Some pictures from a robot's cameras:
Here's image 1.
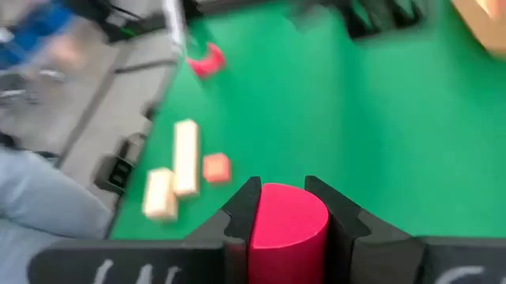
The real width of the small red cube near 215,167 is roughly 0.04 meters.
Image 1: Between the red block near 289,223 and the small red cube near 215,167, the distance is 0.28 meters.
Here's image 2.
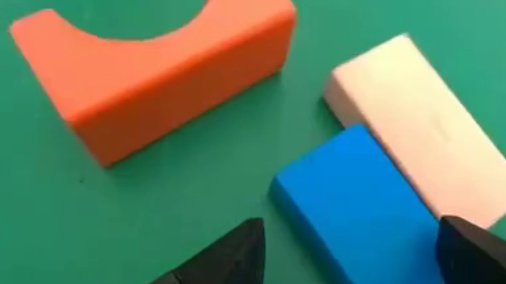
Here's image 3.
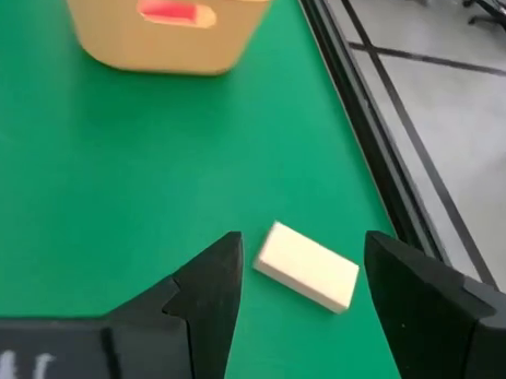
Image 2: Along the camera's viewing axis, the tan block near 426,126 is 0.12 meters out.
